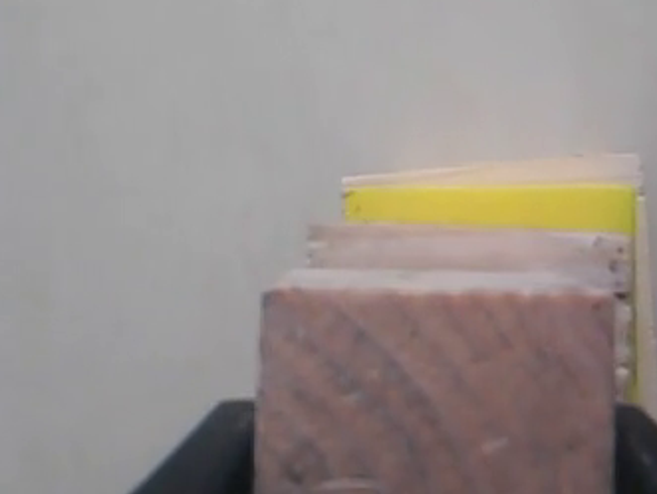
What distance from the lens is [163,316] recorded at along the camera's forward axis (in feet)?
1.181

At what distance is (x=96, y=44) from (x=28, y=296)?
9.5 cm

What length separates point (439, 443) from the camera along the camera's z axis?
0.105m

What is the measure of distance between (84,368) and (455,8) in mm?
185

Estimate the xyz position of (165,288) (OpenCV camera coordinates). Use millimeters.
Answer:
(-58, 15, 360)

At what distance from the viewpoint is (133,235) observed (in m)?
0.362

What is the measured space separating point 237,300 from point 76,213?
0.068 meters

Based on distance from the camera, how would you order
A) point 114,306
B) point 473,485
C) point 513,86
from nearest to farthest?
point 473,485, point 513,86, point 114,306

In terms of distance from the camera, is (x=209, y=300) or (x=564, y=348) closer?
(x=564, y=348)

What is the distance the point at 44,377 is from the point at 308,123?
133 mm

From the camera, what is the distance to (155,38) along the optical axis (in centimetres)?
36.0

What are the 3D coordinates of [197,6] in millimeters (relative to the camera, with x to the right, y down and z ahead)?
(-47, -87, 357)

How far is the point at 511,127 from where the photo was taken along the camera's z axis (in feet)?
1.093

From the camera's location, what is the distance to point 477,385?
0.327ft

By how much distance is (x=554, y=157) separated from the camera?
33.0cm

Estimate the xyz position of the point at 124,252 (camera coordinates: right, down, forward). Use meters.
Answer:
(-0.073, 0.002, 0.363)

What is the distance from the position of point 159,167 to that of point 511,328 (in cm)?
27.5

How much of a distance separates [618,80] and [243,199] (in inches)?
5.44

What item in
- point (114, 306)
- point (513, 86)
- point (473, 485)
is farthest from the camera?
point (114, 306)

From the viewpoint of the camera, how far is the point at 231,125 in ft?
1.162

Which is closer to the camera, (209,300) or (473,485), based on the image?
(473,485)

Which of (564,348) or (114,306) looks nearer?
(564,348)

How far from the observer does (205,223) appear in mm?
356
